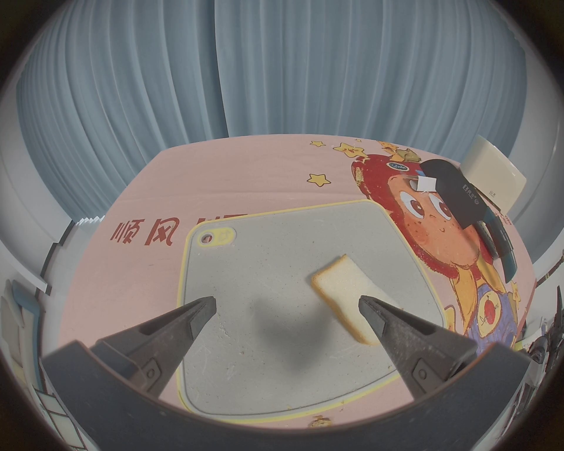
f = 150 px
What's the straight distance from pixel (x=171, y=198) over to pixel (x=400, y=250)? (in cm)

33.7 centimetres.

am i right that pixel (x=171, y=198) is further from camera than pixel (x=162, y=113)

No.

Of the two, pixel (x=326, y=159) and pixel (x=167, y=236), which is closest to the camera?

Pixel (x=167, y=236).

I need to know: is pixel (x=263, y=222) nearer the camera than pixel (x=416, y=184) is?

Yes.

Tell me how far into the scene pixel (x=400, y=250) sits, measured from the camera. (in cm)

15.2 centimetres.

